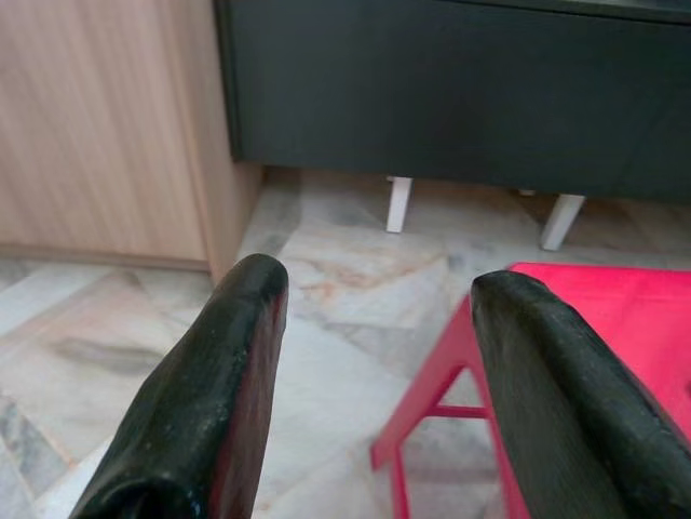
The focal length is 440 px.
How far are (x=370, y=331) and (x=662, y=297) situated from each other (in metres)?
0.554

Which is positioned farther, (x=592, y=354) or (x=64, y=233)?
(x=64, y=233)

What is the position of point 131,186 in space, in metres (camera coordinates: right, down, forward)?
(-0.367, -0.121, 0.739)

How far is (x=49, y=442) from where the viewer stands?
66.8 centimetres

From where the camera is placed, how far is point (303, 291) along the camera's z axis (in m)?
0.929

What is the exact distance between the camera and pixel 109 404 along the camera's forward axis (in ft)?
2.357

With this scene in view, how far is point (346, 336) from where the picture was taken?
85.4cm

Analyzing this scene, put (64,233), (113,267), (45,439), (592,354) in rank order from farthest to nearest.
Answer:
1. (113,267)
2. (64,233)
3. (45,439)
4. (592,354)

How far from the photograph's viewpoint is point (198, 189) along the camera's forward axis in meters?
0.737

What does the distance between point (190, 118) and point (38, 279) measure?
522 millimetres

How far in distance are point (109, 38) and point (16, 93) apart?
18.5 cm

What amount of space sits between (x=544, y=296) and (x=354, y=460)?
2.210 ft

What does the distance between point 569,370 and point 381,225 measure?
1.058 metres

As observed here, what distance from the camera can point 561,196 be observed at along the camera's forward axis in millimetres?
1022

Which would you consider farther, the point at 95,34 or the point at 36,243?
the point at 36,243

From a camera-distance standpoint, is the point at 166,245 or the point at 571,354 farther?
the point at 166,245

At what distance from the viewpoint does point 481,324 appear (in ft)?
0.334

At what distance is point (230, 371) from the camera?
62 millimetres

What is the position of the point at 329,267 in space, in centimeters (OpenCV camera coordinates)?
(-4.4, 2.1, 98.8)

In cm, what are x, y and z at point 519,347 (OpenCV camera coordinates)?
(3.0, 1.6, 7.9)

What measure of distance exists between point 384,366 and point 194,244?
0.418 meters

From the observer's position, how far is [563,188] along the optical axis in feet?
2.920

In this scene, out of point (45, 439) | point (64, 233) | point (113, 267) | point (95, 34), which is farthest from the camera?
point (113, 267)
